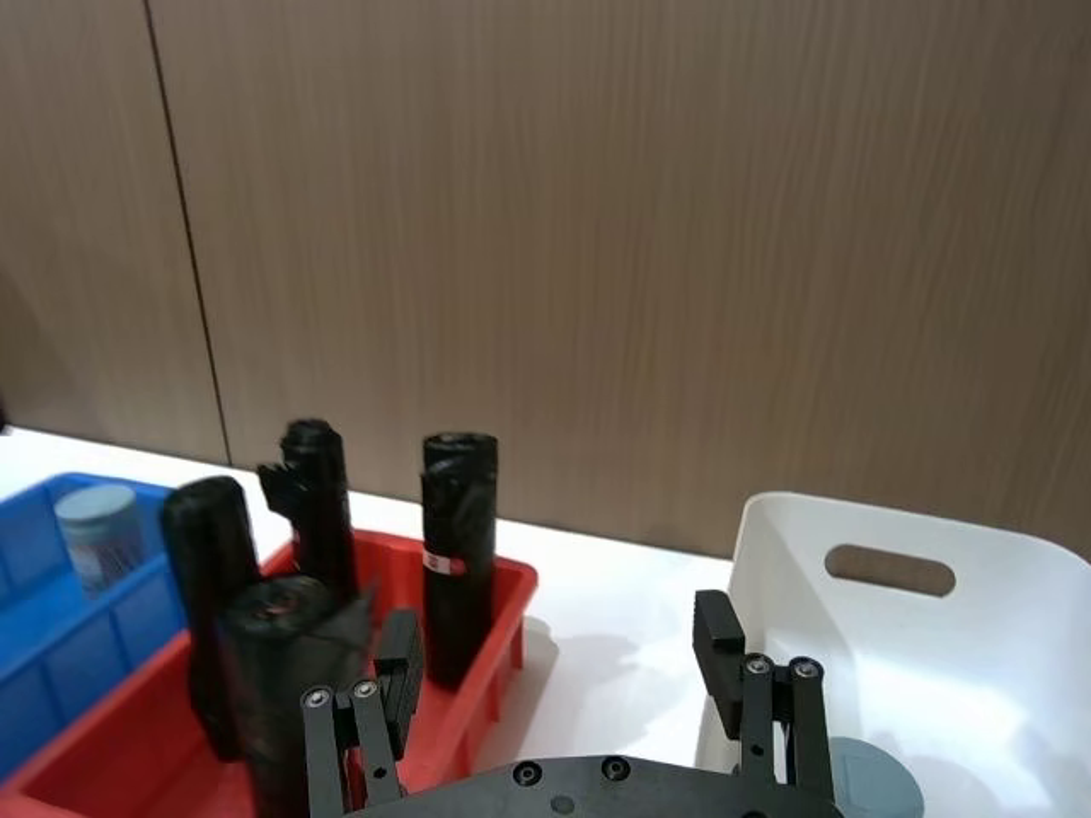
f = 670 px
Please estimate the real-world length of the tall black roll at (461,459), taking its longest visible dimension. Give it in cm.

The real-world length of the tall black roll at (461,459) comes to approximately 16cm.

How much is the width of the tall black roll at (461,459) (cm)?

The breadth of the tall black roll at (461,459) is about 4cm.

